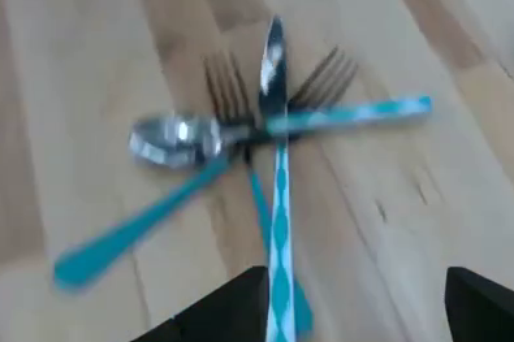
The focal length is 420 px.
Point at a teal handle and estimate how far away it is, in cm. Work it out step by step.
Position in the image: (82, 264)
Edges: (57, 281), (227, 163)
Apparent size = √((227 − 57)² + (281 − 163)²) = 207 px
True size ≈ 11.1 cm
Distance from the camera = focal length × true size ÷ apparent size = 420 × 11.1 ÷ 207 = 22.5 cm
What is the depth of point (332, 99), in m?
0.270
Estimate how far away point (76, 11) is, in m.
0.290
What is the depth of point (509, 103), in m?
0.274
